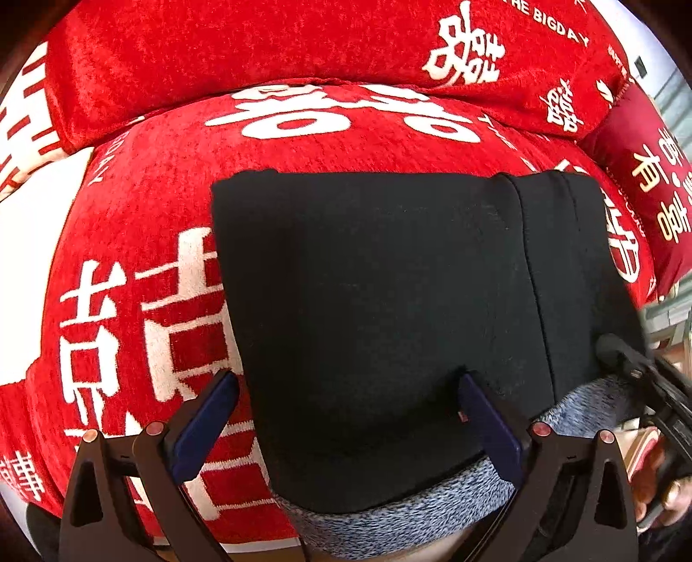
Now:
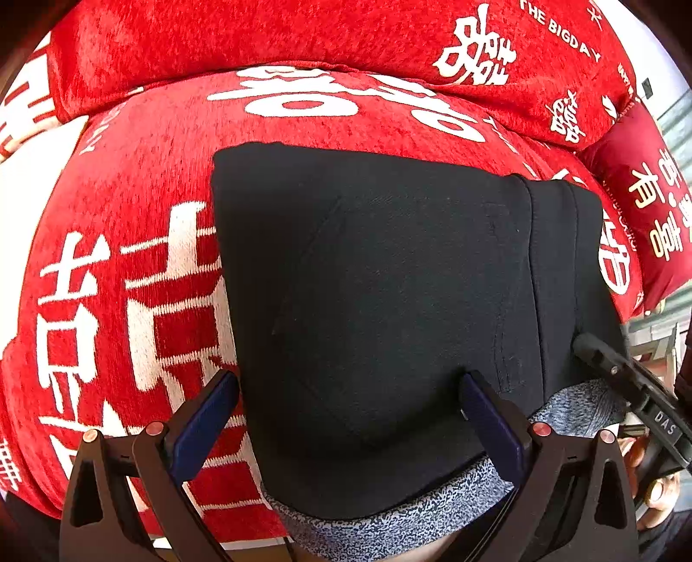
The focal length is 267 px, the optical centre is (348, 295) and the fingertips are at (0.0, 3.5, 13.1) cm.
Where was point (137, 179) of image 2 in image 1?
[145, 208]
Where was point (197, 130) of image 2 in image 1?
[197, 157]
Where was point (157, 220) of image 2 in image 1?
[167, 246]
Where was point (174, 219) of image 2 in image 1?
[182, 245]
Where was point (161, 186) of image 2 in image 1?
[168, 214]
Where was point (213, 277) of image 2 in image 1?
[221, 296]
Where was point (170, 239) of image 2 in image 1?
[179, 264]
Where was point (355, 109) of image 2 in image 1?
[347, 123]
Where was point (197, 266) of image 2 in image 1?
[206, 287]
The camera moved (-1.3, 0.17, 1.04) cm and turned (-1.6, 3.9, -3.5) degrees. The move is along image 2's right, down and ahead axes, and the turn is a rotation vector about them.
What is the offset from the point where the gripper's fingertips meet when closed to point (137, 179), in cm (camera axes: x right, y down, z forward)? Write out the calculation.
Same point in image 1: (145, 208)
Lens distortion: too large to triangulate
Depth ≈ 14.9 cm
Right of the camera ≈ -17.0 cm
Down from the camera ≈ -9.3 cm
From the fingertips = (right, down, depth) - fingertips = (-17.0, -9.3, 14.9) - (0.0, 3.5, 13.1) = (-17.0, -12.8, 1.8) cm
Between the fingers? no
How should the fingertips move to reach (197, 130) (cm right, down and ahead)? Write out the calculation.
Same point in image 1: (197, 157)
Lens distortion: too large to triangulate
Depth ≈ 18.2 cm
Right of the camera ≈ -14.0 cm
Down from the camera ≈ -15.2 cm
From the fingertips = (right, down, depth) - fingertips = (-14.0, -15.2, 18.2) - (0.0, 3.5, 13.1) = (-14.0, -18.7, 5.1) cm
Between the fingers? no
